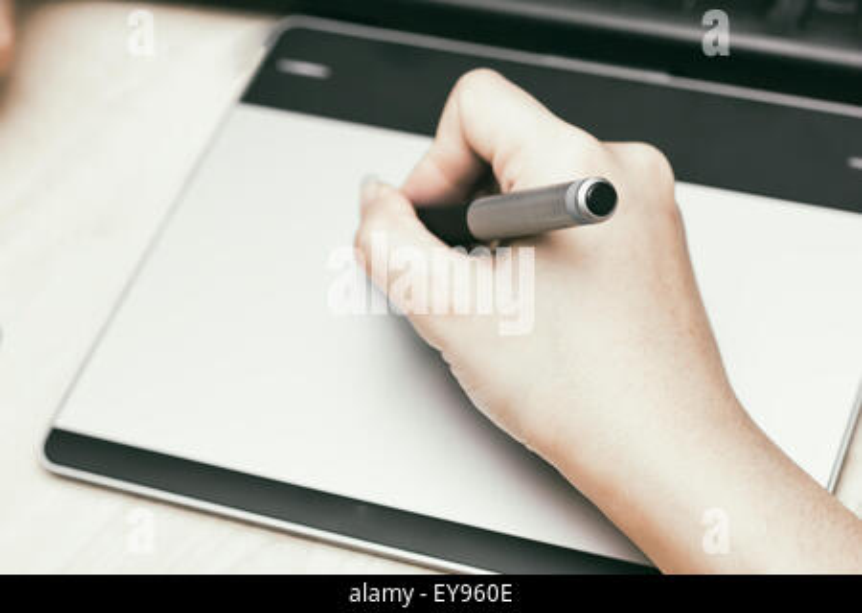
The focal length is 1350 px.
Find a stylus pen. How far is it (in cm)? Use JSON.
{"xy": [521, 211], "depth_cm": 34.3}
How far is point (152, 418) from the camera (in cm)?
38.7
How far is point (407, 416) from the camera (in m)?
0.380
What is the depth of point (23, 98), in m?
0.480
